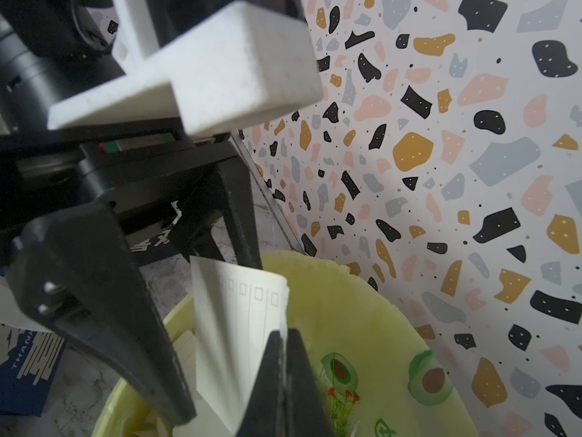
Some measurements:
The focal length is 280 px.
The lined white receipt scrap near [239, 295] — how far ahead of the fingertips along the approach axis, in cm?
approx. 2.1 centimeters
